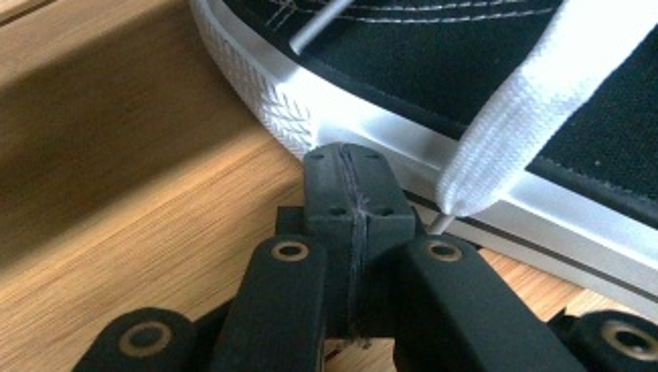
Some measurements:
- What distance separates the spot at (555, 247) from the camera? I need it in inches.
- ~4.0 inches
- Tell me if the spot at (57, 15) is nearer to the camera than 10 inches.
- Yes
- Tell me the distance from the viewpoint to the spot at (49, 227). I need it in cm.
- ~12.7 centimeters
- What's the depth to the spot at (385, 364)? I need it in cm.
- ~9.9 centimeters
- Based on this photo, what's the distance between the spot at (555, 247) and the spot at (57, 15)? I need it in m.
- ~0.199 meters
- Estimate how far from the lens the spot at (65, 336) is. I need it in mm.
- ~110 millimeters
